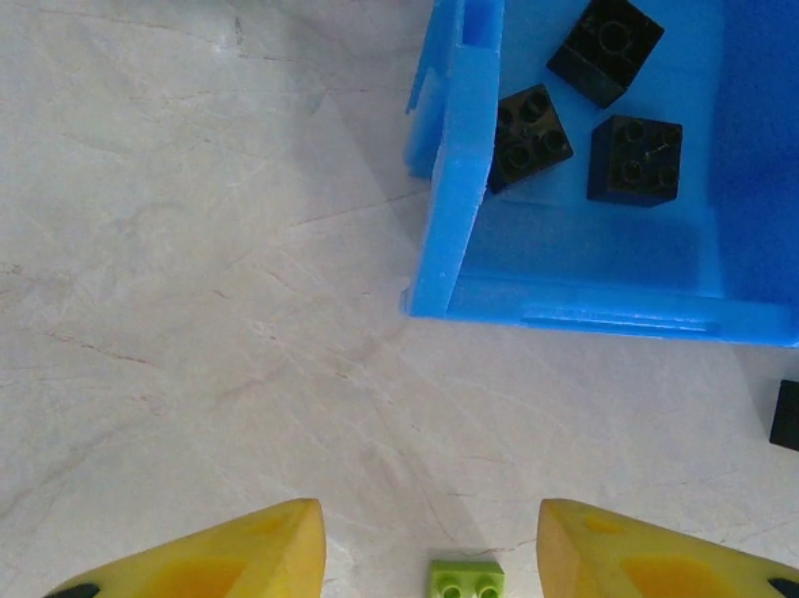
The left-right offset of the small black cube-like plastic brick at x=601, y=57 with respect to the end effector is 0.071 meters to the right.
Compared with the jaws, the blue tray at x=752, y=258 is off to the right.
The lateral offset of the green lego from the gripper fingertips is 0.016 meters to the right.
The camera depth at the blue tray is 0.216 meters.
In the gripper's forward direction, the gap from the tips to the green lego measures 0.084 meters.
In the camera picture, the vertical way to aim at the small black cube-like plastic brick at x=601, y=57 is up.
